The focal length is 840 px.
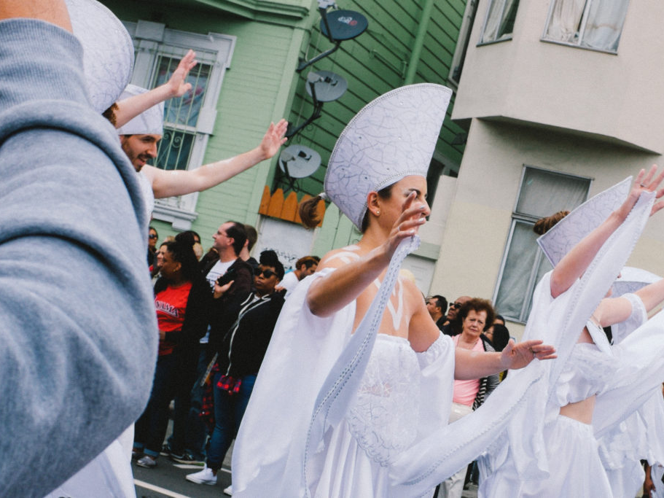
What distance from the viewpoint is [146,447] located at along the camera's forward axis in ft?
24.2

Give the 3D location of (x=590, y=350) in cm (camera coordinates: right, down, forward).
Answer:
(145, 57, 471)

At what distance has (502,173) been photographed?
38.9 ft

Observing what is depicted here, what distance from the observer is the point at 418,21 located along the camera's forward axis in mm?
15442

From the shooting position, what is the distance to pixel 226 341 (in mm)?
7111

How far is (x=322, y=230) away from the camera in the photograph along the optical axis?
1196 centimetres

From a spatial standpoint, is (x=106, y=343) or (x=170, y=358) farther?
(x=170, y=358)

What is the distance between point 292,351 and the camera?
314 centimetres

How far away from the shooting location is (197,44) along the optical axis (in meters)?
13.0

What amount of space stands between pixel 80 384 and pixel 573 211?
452 centimetres

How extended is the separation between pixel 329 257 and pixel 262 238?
8895 millimetres

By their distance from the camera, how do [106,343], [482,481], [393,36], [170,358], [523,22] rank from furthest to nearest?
[393,36], [523,22], [170,358], [482,481], [106,343]

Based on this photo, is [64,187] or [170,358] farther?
[170,358]

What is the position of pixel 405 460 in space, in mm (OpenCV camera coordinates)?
(281, 808, 3206)

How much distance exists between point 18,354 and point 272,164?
1211cm

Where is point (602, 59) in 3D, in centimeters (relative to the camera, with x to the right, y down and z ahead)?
(371, -260, 1151)

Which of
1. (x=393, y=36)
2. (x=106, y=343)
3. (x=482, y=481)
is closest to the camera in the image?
(x=106, y=343)

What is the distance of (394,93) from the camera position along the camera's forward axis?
11.4 feet

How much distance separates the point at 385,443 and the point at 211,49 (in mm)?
10607

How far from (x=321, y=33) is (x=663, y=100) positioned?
5.06 meters

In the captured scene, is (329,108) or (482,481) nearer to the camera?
(482,481)

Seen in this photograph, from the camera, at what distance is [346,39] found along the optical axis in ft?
39.6

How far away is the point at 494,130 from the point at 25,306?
39.4 feet
